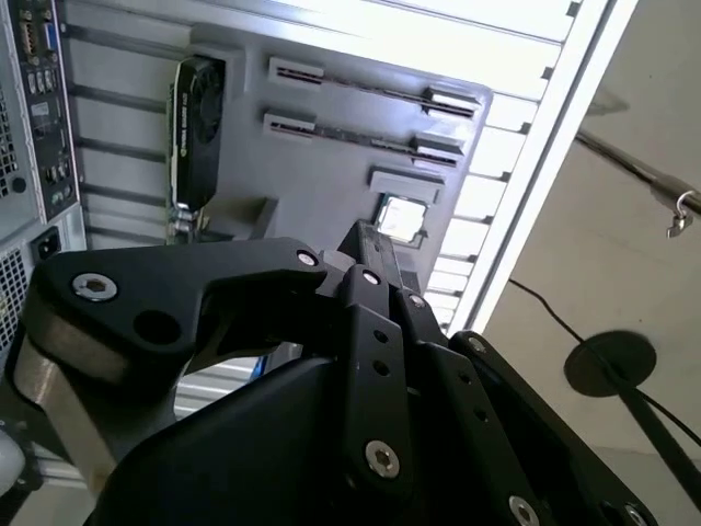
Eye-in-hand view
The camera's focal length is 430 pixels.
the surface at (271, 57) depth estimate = 29.7 cm.
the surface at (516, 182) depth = 35.2 cm.
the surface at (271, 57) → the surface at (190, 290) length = 26.3 cm.
